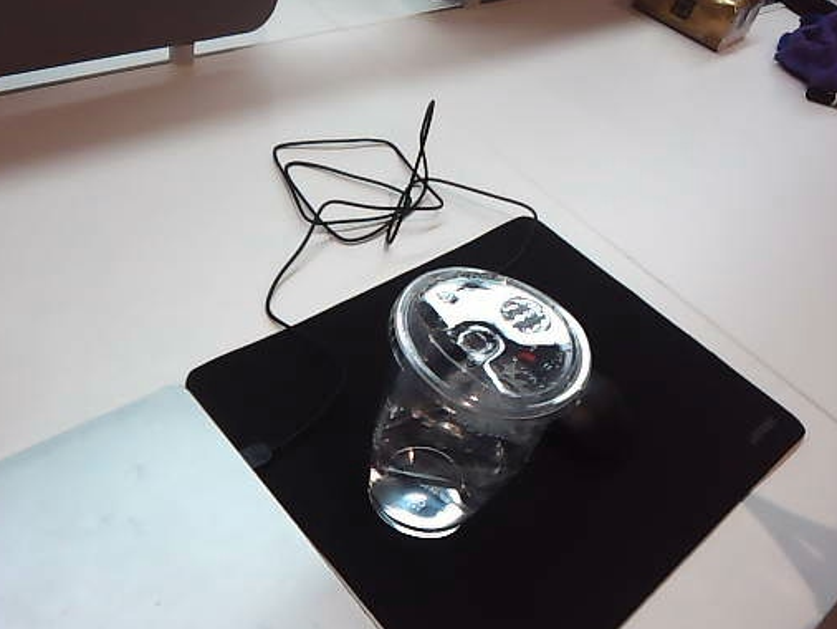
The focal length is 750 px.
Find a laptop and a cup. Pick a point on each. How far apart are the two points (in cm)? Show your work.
Laptop: at (63, 613), depth ≈ 36.6 cm
Cup: at (490, 356), depth ≈ 34.5 cm
Offset across the image ≈ 23.8 cm
Depth offset = 36.6 - 34.5 = 2.1 cm
Total distance = sqrt(offset across the image^2 + depth offset^2) = sqrt(23.8^2 + 2.1^2) = 23.9 cm
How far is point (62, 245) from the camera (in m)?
0.55
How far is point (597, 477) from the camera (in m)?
0.50
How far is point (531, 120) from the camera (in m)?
0.80
